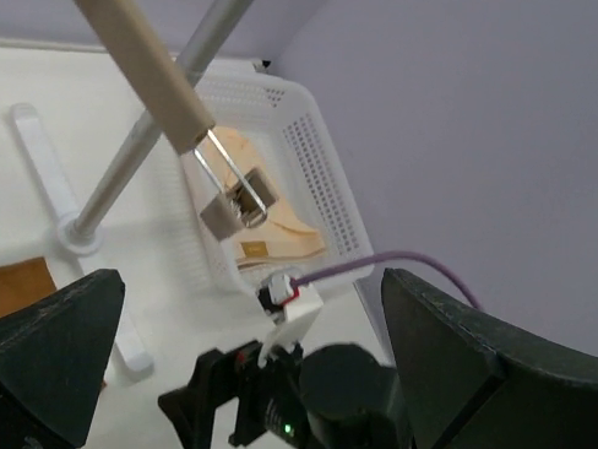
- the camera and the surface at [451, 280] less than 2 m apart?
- yes
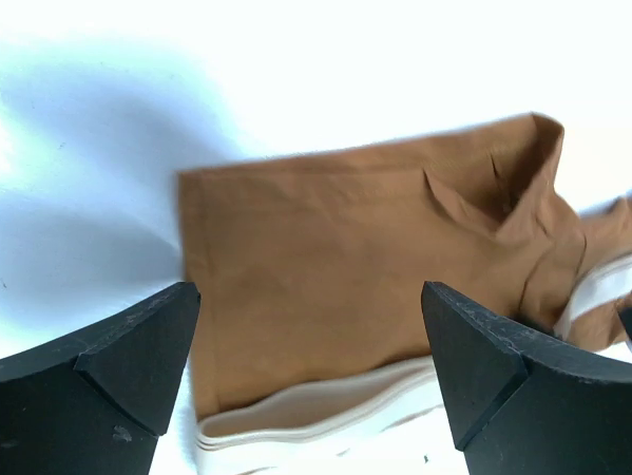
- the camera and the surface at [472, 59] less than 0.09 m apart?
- no
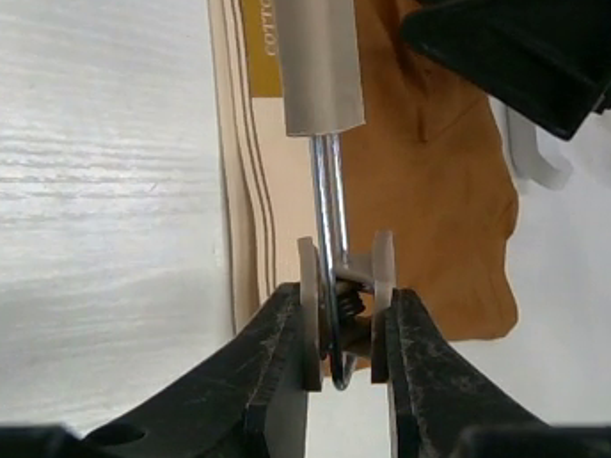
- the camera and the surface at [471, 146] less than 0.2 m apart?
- no
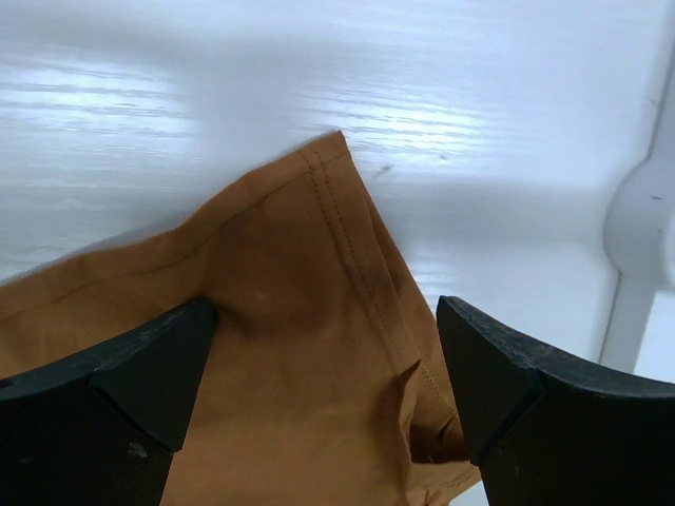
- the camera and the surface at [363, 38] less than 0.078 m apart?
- no
